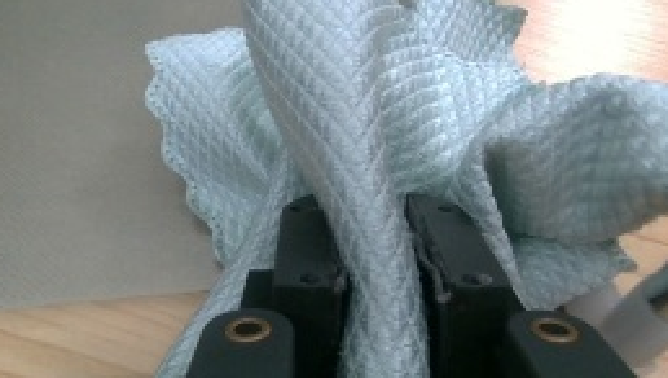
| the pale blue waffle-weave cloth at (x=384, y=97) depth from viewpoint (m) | 0.095 |
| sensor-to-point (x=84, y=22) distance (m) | 0.172 |
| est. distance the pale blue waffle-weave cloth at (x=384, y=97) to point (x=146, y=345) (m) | 0.069 |
